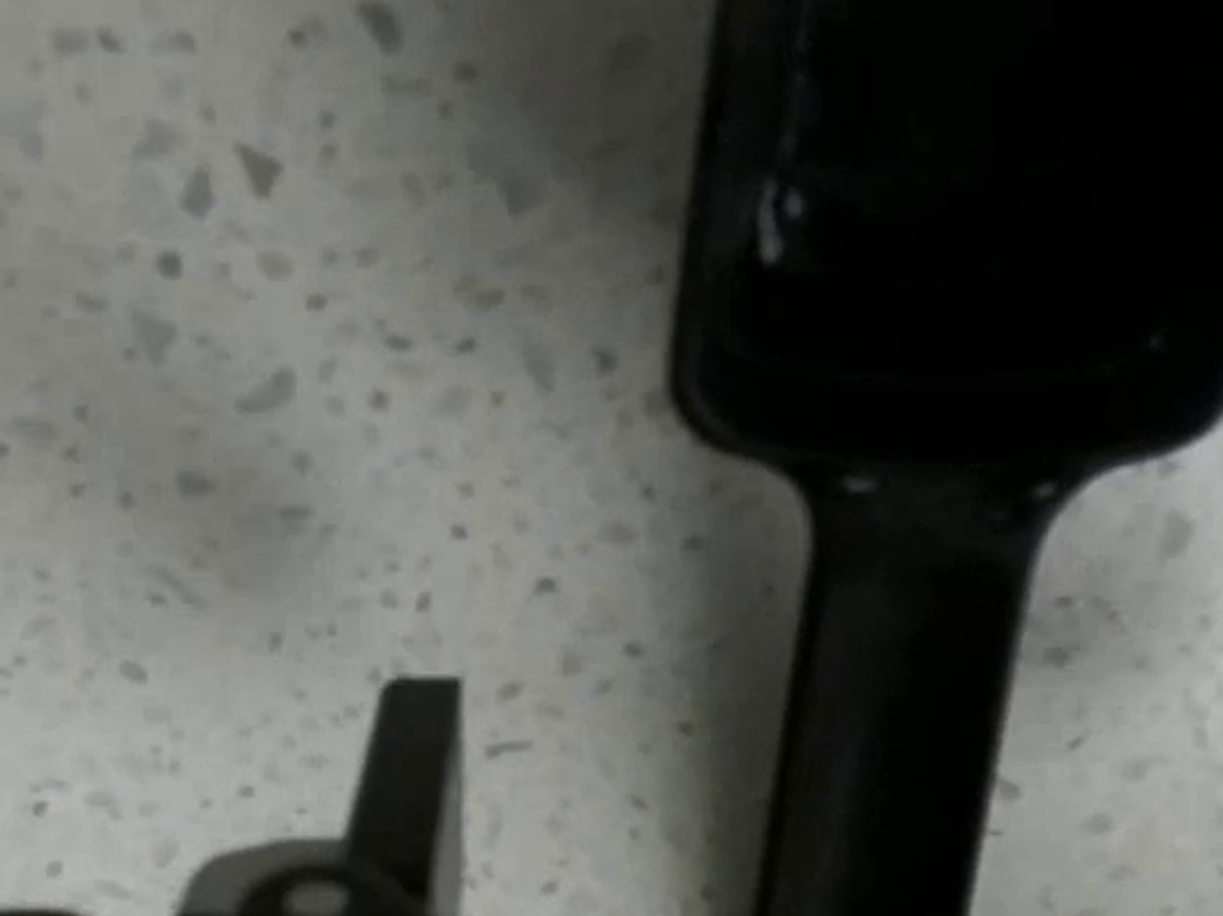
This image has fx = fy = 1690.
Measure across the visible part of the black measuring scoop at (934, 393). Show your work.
True span ≈ 4.2 cm
Edge pixels: (674, 356), (1200, 431)
Apparent span = √((1200 − 674)² + (431 − 356)²) = 531 px
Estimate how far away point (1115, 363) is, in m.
0.131
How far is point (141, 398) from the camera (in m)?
0.159
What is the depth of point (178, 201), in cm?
14.8
